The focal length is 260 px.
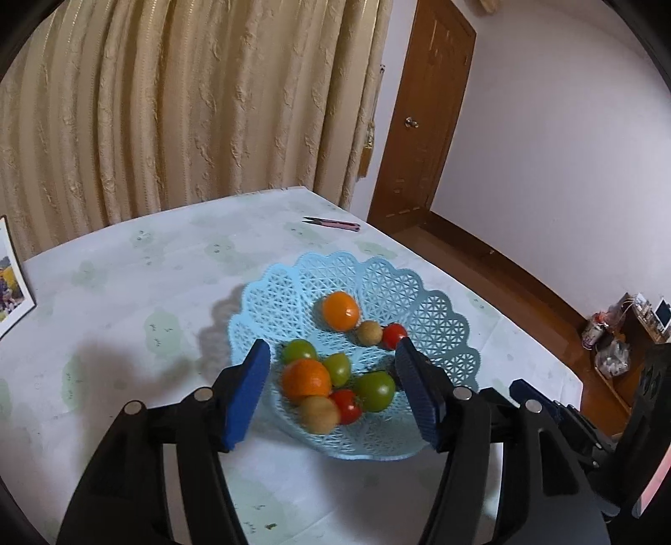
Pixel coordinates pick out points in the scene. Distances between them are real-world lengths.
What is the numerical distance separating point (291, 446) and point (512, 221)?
241.1cm

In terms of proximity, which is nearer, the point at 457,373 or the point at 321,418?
the point at 321,418

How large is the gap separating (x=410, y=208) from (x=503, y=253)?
98.1 cm

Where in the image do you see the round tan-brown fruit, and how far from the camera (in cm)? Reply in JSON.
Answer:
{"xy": [320, 414], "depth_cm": 15.2}

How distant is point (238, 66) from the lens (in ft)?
1.701

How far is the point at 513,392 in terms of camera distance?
0.528 ft

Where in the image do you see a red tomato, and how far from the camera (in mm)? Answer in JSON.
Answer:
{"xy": [347, 405], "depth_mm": 170}

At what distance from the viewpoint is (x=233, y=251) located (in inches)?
13.55

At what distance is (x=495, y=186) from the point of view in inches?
72.73

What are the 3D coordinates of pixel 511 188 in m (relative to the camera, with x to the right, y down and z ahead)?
(1.551, -0.762, 1.744)

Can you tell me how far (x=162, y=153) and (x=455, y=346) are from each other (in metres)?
0.815

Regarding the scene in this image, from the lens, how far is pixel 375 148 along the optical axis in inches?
53.47

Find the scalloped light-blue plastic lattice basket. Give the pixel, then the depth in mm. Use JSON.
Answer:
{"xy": [432, 312], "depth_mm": 254}

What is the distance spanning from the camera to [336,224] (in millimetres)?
457

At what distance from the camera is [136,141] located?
0.447 metres

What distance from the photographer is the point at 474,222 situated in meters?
2.112

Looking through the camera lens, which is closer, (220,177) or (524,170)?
(220,177)

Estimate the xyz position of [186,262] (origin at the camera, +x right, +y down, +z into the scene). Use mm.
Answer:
(-196, -20, 307)

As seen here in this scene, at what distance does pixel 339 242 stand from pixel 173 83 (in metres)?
0.628

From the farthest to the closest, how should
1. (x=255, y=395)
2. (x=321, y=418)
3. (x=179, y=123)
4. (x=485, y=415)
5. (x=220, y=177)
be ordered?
(x=220, y=177), (x=179, y=123), (x=321, y=418), (x=255, y=395), (x=485, y=415)
